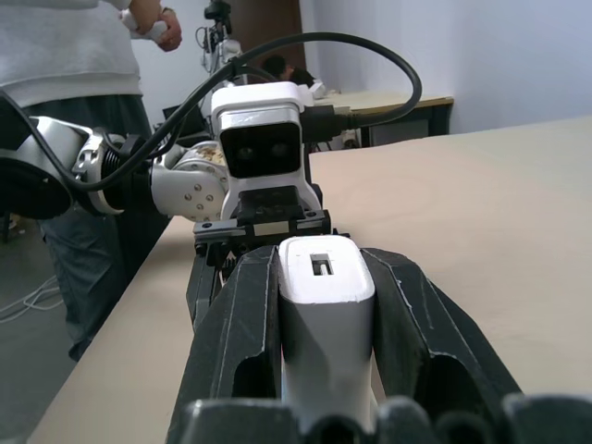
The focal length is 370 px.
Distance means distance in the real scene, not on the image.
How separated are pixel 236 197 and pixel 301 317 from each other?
0.486ft

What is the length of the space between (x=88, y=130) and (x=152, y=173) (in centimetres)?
8.0

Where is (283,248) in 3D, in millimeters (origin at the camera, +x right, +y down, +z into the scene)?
(-2, 7, 96)

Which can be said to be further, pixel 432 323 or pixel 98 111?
pixel 98 111

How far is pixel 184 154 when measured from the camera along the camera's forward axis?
30.3 cm

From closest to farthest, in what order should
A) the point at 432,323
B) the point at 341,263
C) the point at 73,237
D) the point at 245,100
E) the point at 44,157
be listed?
the point at 432,323 < the point at 341,263 < the point at 245,100 < the point at 44,157 < the point at 73,237

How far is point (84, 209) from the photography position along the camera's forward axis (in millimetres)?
318

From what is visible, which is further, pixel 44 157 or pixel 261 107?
pixel 44 157

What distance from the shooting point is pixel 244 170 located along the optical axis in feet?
0.665

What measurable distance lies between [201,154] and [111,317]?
13.9 centimetres

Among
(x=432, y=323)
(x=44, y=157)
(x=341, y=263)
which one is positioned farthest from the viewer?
(x=44, y=157)

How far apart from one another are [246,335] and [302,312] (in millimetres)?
19

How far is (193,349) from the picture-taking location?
61mm

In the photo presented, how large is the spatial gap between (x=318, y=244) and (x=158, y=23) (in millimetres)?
1121

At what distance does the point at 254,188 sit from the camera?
0.213 meters

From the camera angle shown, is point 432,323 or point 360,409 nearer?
point 432,323

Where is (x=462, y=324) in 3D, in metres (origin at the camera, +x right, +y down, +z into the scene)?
(0.030, 0.018, 0.064)

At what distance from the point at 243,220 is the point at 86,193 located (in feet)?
0.590

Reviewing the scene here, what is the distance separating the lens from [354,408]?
0.091m

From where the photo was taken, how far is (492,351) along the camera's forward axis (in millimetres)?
61

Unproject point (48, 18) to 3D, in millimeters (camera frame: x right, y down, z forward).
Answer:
(-550, -462, 818)

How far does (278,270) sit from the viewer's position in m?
0.086

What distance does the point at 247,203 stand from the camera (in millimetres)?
207
